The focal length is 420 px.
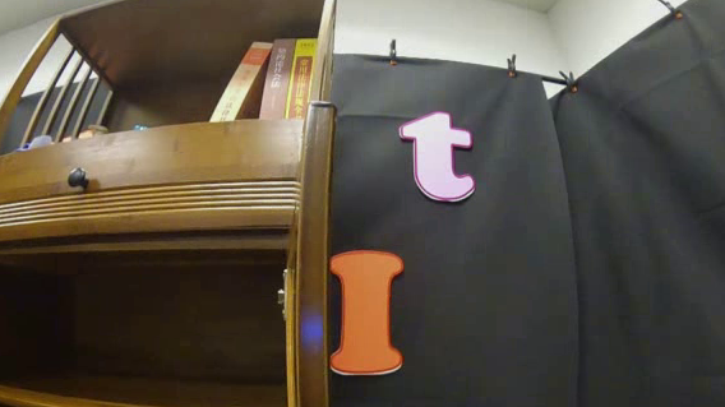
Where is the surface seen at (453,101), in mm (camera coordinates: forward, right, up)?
(1237, 277, 377)

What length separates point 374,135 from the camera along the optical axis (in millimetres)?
1146

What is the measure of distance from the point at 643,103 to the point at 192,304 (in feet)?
4.037

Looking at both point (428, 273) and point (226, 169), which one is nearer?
point (226, 169)

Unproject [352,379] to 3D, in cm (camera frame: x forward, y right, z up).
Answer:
(87.9, -2.8, -47.1)

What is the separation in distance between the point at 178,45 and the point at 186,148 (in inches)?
22.16

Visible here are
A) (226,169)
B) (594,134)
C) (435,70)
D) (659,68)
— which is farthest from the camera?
(435,70)

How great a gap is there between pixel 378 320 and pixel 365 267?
152 mm

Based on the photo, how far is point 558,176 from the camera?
111.2 centimetres

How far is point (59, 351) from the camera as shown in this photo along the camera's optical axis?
665 millimetres

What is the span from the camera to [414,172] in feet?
3.617

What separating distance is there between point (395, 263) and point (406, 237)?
0.084 m

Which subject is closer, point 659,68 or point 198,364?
point 198,364

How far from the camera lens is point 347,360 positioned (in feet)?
2.928

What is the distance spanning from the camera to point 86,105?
85.6 cm

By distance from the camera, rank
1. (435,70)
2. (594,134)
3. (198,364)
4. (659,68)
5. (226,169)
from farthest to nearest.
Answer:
(435,70) > (594,134) > (659,68) > (198,364) > (226,169)

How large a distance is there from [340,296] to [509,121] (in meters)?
0.804

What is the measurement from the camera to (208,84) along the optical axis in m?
0.984

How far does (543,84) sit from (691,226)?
0.828 m

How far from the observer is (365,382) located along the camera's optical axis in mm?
877

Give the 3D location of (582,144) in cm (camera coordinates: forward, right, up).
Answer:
(112.1, 66.3, 24.0)

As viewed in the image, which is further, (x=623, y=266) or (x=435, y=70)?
(x=435, y=70)

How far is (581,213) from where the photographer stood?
104.7cm
